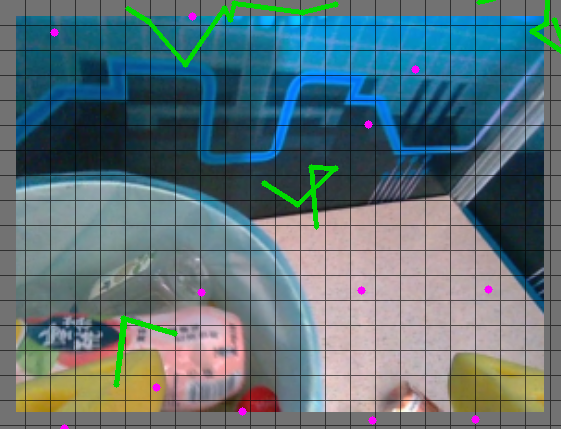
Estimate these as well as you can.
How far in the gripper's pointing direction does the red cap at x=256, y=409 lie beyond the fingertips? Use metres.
0.104
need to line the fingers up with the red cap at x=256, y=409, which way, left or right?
left
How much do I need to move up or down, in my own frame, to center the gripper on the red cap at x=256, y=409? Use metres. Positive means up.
-0.150
